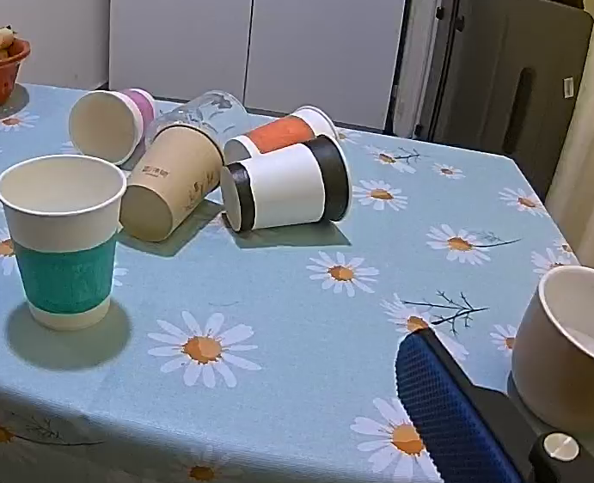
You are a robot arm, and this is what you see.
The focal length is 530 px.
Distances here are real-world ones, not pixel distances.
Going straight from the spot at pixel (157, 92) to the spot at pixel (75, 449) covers 170.2 centimetres.
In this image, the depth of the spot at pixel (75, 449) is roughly 26.1 centimetres.
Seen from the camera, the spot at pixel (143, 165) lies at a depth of 38.5 centimetres.
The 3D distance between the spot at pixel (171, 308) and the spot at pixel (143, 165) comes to 11.8 centimetres.
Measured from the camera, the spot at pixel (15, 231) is 25.7 centimetres away.
